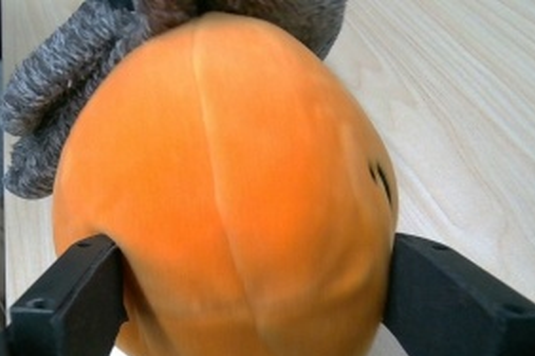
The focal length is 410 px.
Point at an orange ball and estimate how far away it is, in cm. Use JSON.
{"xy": [224, 203], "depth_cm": 8.3}
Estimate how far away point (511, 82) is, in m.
0.25
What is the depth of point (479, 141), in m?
0.23
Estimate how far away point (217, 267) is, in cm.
8.4
